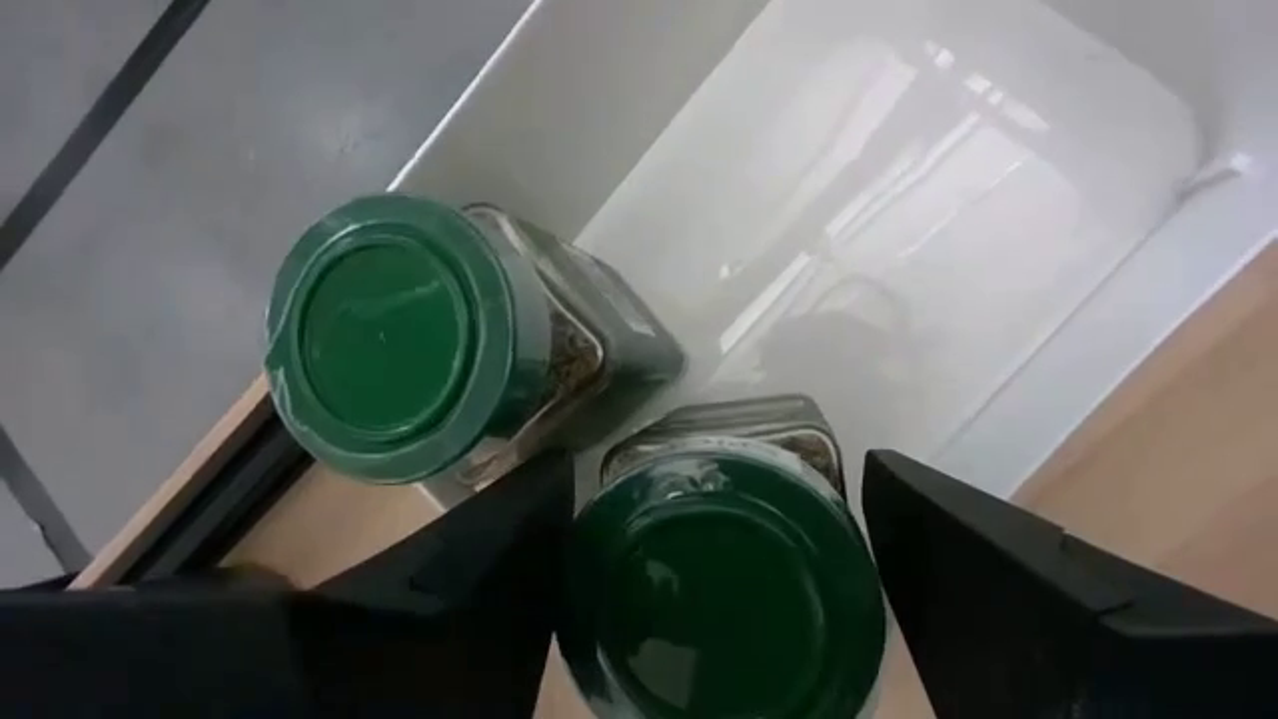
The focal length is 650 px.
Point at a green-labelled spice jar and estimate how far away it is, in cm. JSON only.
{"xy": [725, 622], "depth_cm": 8.2}
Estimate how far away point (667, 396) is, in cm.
19.4
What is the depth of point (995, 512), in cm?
7.9
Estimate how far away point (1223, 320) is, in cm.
16.4
